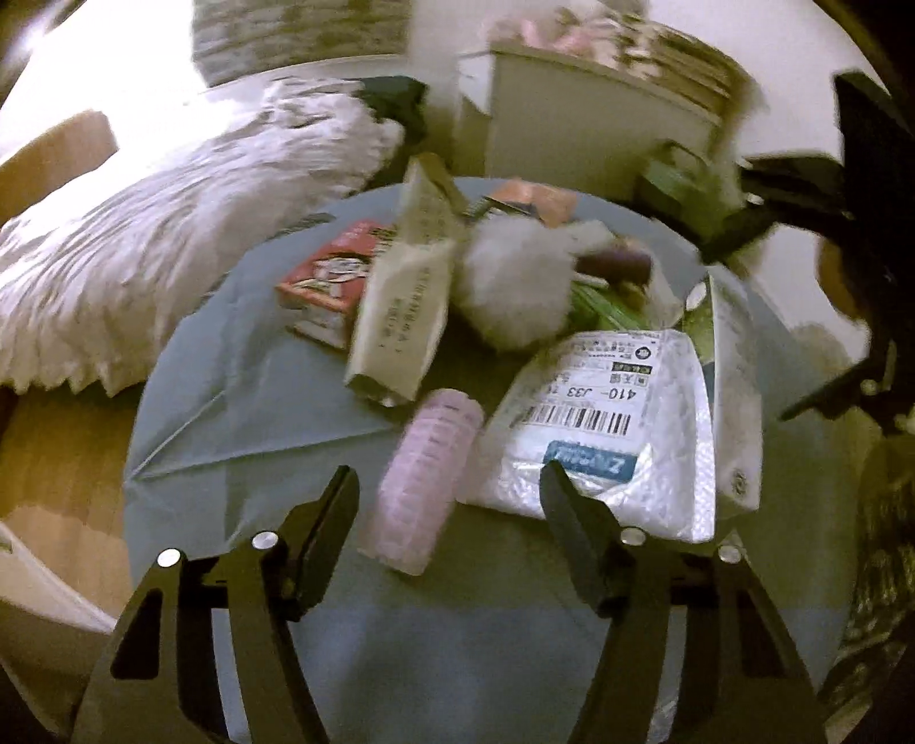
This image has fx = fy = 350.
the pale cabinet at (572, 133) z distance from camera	60.9 cm.
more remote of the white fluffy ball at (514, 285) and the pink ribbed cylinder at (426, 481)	The white fluffy ball.
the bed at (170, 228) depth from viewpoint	39.6 cm.
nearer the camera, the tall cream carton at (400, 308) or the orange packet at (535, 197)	The tall cream carton.
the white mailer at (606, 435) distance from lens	11.3 cm.
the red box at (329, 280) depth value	17.2 cm.
